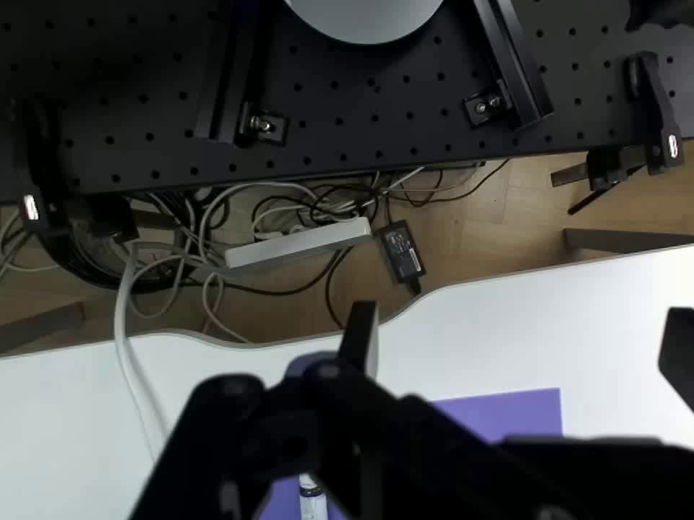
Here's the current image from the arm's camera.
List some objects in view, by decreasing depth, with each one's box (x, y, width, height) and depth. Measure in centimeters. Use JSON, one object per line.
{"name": "black power adapter", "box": [377, 220, 50, 75], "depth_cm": 119.3}
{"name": "white power strip", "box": [225, 217, 147, 55], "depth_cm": 112.2}
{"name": "purple sheet", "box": [261, 389, 301, 131], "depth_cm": 53.2}

